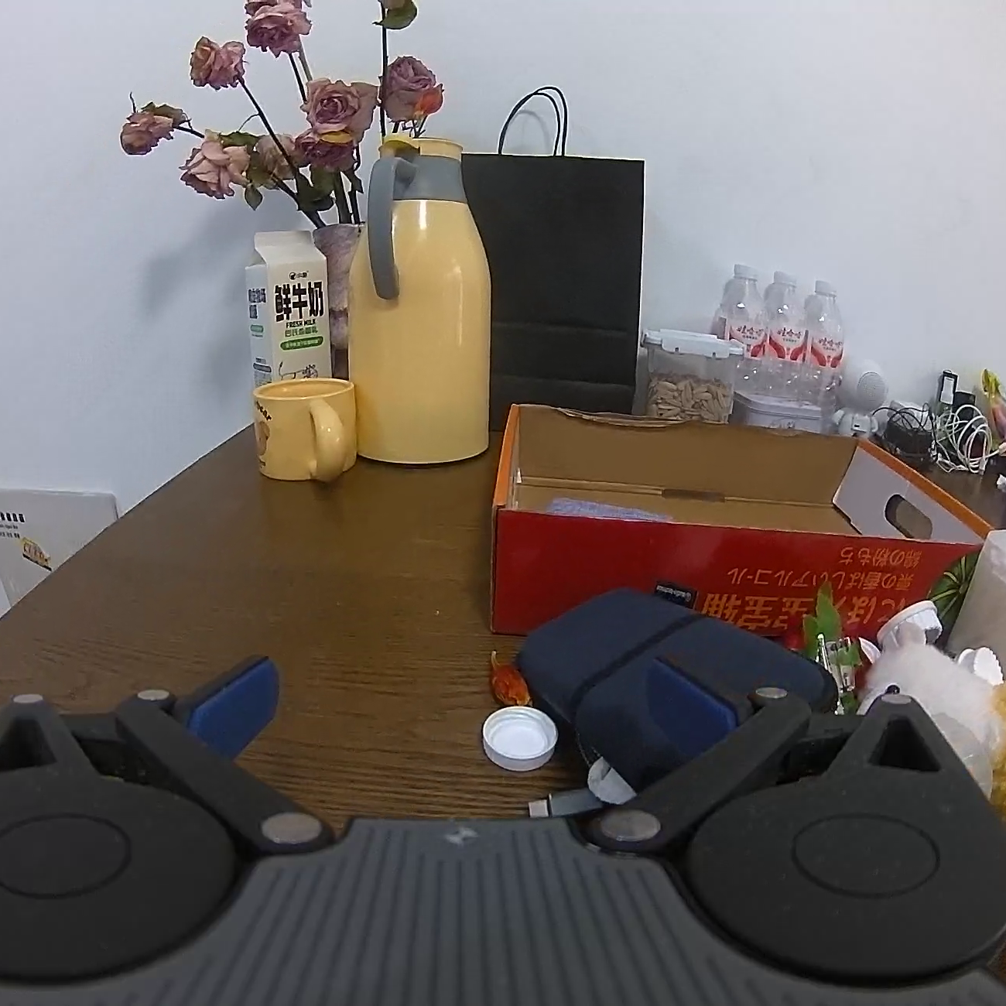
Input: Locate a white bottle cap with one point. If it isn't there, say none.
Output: (518, 738)
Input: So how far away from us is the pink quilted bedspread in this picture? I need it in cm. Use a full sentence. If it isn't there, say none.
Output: none
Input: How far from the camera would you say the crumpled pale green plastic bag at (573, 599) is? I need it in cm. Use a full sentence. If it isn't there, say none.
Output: none
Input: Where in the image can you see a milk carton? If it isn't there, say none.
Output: (290, 309)
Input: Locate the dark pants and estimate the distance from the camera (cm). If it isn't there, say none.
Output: none
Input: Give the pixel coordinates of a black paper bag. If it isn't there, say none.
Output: (556, 279)
